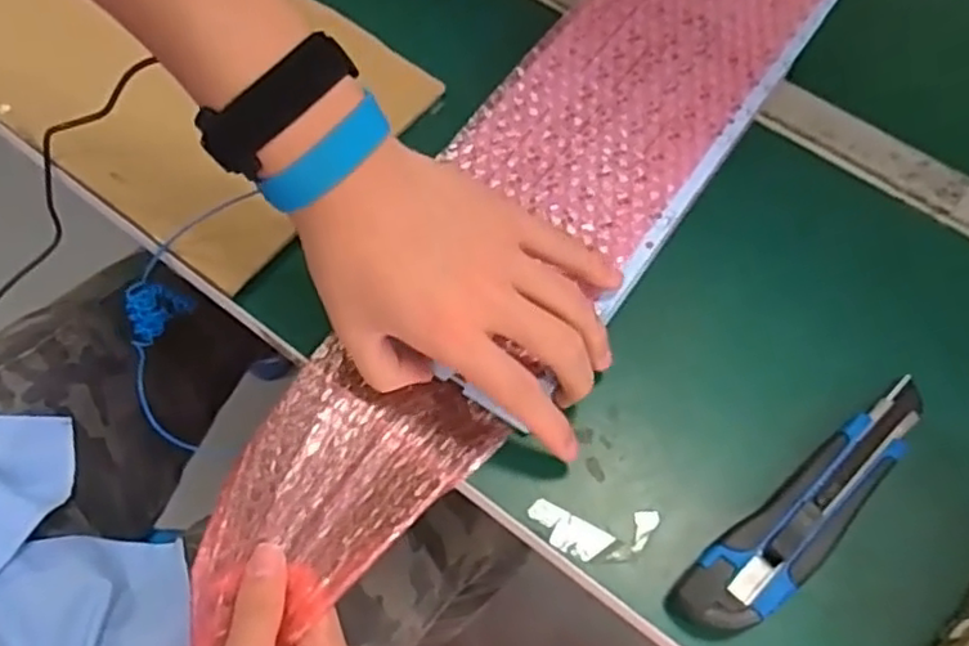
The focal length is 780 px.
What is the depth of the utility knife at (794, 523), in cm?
38.9
